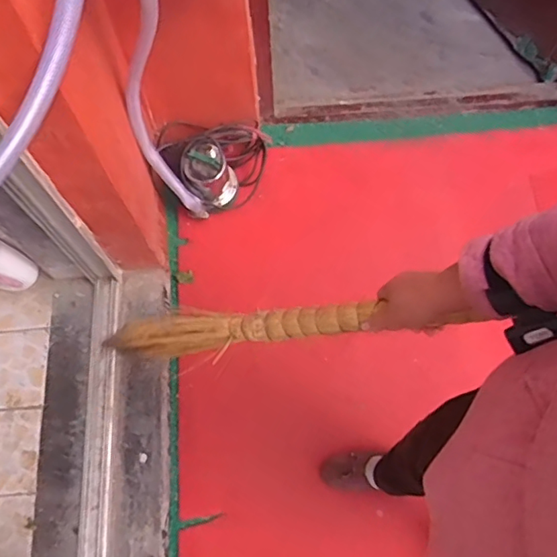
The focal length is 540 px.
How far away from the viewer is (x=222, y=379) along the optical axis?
147.3cm

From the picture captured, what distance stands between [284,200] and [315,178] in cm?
14.5

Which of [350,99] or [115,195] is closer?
[115,195]

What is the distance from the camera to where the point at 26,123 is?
77.5 centimetres

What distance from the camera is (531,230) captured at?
0.480 meters

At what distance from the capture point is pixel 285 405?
1.463m

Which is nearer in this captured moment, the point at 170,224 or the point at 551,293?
the point at 551,293

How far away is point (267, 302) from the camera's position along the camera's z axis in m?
1.662

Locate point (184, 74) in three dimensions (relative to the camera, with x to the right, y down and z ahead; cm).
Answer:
(-24.8, -53.8, 142.3)

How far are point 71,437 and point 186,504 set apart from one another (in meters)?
0.338

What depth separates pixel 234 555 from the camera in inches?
52.59

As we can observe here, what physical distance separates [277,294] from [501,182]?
805 millimetres

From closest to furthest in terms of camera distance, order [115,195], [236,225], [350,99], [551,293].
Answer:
1. [551,293]
2. [115,195]
3. [236,225]
4. [350,99]

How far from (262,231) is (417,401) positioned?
0.689 metres

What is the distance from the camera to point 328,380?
1462 millimetres

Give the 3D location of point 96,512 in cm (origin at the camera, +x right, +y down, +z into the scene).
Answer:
(-43.3, 55.8, 128.8)

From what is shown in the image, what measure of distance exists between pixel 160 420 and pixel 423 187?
108.4 cm

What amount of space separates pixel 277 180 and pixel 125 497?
1.021m

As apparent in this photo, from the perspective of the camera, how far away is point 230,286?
64.71 inches

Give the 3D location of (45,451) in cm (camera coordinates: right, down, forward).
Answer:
(-59.0, 43.9, 136.7)

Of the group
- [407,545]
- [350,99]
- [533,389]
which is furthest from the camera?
[350,99]

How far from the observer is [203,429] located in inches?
56.78

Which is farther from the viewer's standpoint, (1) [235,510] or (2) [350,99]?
(2) [350,99]
